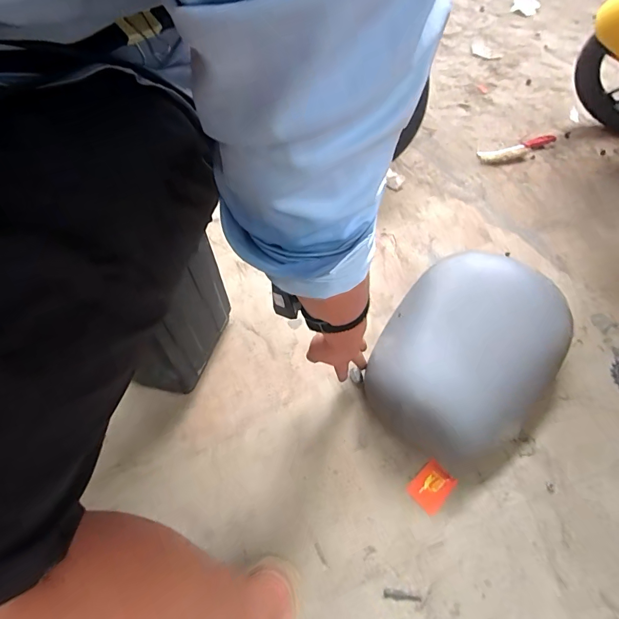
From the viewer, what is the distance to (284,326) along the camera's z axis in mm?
765

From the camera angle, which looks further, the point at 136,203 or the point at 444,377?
the point at 444,377

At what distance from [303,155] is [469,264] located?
1.867 feet

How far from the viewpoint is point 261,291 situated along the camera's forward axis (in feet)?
2.702

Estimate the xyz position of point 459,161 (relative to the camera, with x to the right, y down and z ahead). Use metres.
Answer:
(0.409, -0.405, 1.060)

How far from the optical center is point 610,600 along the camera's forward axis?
1.665 ft

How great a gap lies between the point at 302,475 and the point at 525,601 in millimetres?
335

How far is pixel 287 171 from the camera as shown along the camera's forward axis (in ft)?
0.667

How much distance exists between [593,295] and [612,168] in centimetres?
47.2

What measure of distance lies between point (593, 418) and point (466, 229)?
453mm

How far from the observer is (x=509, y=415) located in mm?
567

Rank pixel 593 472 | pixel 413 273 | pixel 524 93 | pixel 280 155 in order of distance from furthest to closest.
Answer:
1. pixel 524 93
2. pixel 413 273
3. pixel 593 472
4. pixel 280 155

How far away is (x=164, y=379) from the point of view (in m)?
0.604

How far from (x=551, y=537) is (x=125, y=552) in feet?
1.895

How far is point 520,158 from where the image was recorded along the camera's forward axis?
102.8cm

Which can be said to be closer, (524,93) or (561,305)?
(561,305)

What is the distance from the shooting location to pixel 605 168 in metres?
1.015

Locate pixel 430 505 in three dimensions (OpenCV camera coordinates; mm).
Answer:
(180, 292, 579)

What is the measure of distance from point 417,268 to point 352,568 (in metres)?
0.567

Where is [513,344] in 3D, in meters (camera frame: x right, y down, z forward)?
(0.317, 0.054, 0.603)

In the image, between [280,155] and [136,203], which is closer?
[280,155]

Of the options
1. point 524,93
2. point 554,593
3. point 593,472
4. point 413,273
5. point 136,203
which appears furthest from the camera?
point 524,93

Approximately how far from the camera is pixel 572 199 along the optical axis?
3.111 feet
